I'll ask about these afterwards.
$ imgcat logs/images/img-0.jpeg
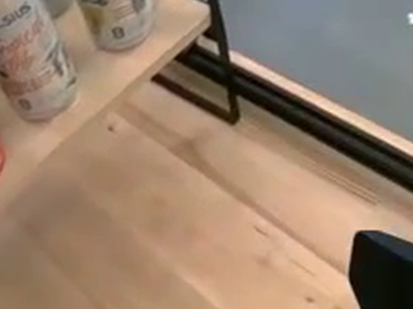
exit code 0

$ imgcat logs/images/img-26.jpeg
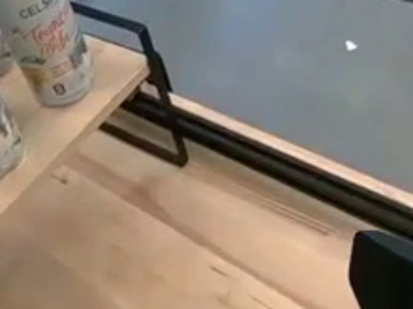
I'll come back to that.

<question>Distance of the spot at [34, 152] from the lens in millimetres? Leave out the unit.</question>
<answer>465</answer>
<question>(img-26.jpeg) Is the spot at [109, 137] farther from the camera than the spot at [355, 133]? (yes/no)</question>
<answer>no</answer>
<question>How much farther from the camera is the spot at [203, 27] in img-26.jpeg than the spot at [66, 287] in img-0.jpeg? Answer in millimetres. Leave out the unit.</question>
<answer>1611</answer>
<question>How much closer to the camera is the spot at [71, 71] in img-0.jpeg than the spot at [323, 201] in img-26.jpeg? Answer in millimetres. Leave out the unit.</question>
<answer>119</answer>
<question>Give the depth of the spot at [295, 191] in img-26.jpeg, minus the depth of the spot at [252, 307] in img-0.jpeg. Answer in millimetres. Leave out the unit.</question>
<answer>84</answer>
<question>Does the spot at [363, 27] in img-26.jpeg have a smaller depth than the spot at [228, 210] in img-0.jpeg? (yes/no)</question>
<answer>no</answer>
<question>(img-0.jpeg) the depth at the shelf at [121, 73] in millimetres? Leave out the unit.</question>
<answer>477</answer>
